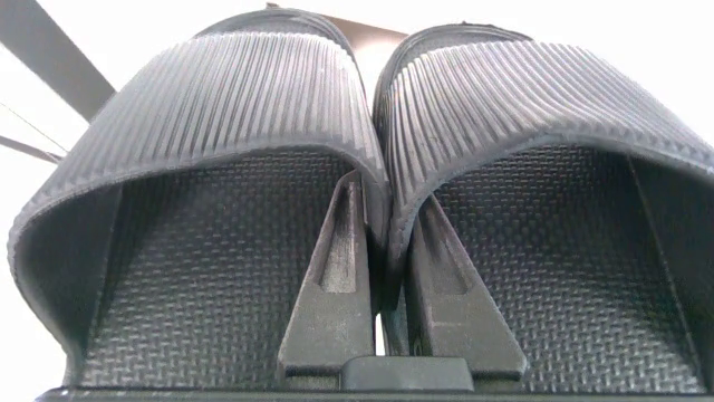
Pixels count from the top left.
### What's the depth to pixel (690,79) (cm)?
48.9 cm.

